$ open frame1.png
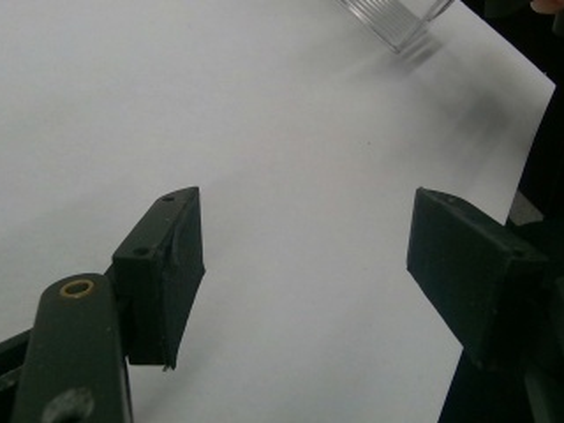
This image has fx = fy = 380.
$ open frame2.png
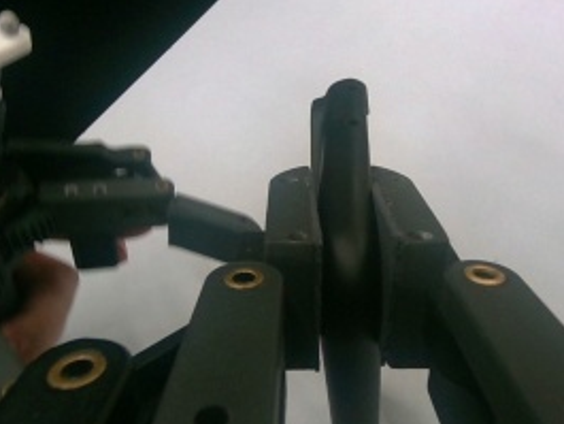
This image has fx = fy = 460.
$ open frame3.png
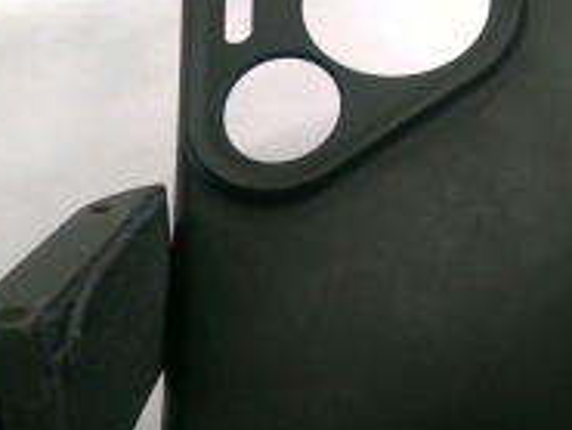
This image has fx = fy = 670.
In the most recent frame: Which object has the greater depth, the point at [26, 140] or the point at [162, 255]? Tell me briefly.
The point at [26, 140] is further.
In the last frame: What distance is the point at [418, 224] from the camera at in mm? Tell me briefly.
The depth is 89 mm.
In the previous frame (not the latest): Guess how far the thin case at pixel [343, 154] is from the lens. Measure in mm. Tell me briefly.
That's 107 mm.
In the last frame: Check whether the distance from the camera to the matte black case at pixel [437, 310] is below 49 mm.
No
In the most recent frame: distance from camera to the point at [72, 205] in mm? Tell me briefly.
169 mm from the camera.
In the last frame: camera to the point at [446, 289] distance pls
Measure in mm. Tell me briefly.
86 mm from the camera.
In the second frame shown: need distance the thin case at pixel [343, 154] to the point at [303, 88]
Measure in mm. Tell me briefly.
It's about 278 mm.
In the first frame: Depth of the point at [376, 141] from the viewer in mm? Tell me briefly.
It's about 269 mm away.
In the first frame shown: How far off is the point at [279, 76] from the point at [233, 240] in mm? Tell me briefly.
Roughly 131 mm.
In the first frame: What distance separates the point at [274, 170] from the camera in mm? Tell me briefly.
About 214 mm from the camera.
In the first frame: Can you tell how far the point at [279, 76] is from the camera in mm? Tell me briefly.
257 mm.
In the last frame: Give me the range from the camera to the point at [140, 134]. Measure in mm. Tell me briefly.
Around 182 mm.
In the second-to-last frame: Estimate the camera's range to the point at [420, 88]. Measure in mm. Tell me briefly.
It's 315 mm away.
